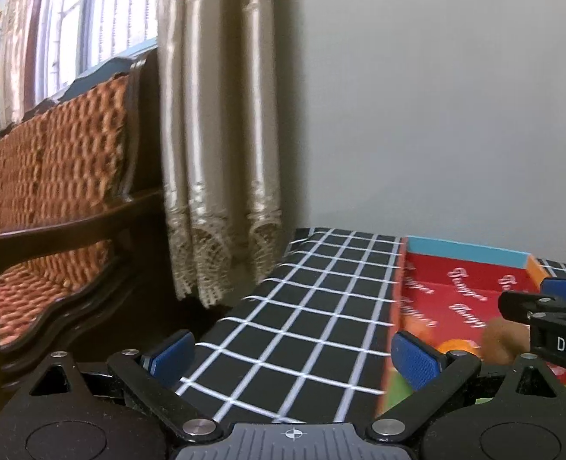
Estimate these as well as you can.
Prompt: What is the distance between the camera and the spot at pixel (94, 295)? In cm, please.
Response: 55.4

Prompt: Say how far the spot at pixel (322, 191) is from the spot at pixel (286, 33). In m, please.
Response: 0.331

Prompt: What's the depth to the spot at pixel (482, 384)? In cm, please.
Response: 7.3

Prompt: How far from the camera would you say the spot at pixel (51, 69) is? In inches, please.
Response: 50.2

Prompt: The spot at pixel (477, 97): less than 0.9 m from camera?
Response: Yep.

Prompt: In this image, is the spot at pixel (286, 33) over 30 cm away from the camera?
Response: Yep.

